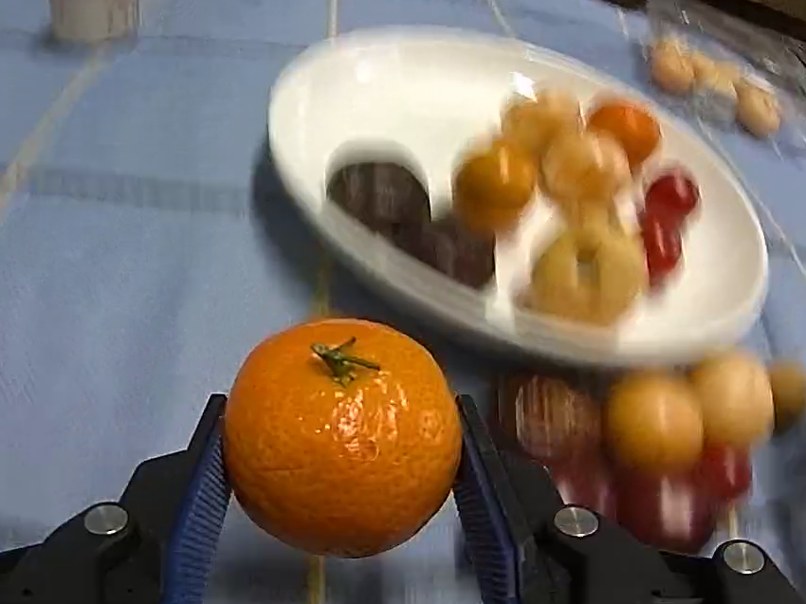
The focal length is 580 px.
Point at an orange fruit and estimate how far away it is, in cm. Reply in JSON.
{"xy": [342, 427], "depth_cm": 9.3}
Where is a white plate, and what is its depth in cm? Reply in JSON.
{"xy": [427, 93], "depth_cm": 33.7}
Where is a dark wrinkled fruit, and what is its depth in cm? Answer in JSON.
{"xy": [385, 195], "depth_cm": 22.7}
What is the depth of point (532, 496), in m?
0.08
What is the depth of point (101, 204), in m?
0.25
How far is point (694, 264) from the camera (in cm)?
25.7
